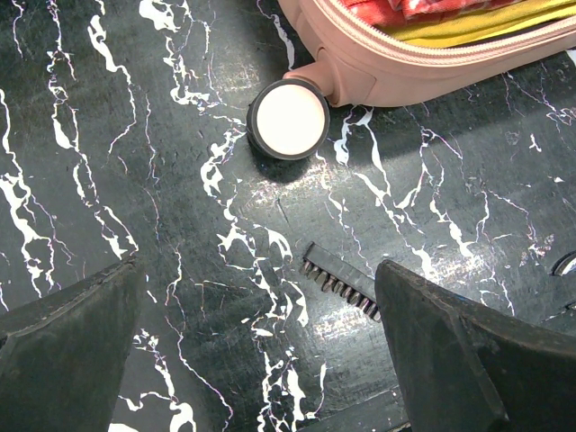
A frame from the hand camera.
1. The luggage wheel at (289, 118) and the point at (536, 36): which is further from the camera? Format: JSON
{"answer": "luggage wheel at (289, 118)"}
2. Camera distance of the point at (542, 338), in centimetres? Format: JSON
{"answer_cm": 7.8}
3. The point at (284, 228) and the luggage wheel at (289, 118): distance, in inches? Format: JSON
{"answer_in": 3.4}
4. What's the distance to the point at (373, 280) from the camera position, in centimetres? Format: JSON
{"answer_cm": 30.1}
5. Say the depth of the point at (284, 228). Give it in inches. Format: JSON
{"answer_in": 12.1}
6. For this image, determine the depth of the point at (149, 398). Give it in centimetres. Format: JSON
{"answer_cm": 28.4}
